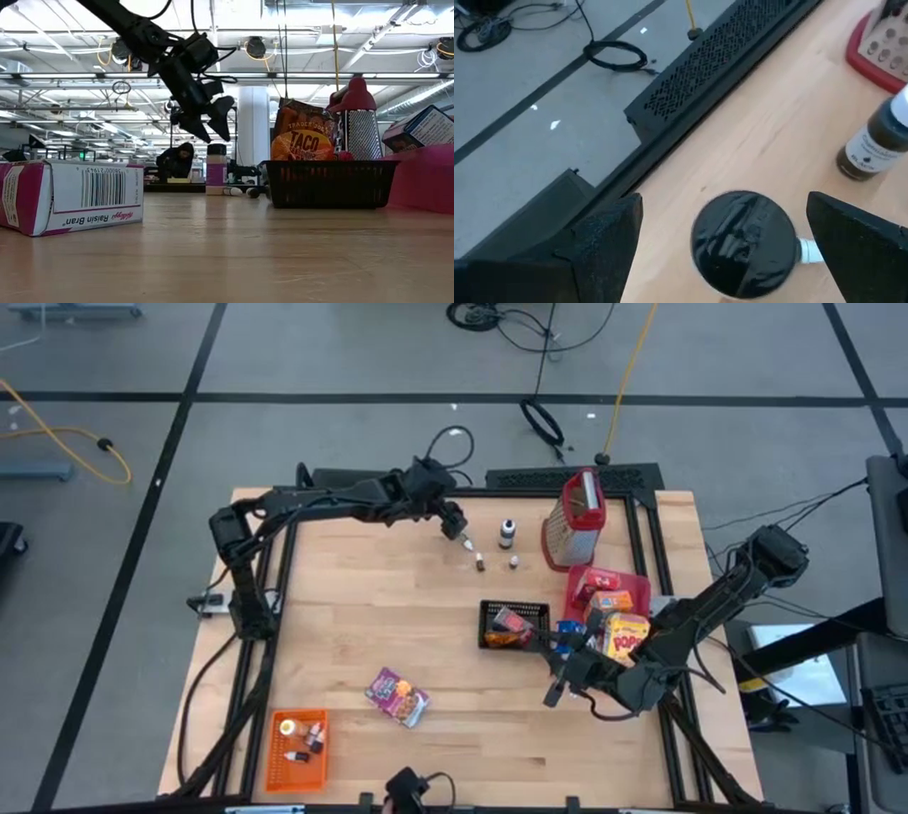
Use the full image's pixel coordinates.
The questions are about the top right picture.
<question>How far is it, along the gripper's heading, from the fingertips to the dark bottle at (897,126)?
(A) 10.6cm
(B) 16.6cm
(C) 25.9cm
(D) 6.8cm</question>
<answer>(D) 6.8cm</answer>
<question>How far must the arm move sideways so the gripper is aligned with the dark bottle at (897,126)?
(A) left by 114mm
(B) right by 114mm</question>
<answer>(B) right by 114mm</answer>
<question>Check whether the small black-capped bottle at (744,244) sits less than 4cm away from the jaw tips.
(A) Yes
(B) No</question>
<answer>(A) Yes</answer>
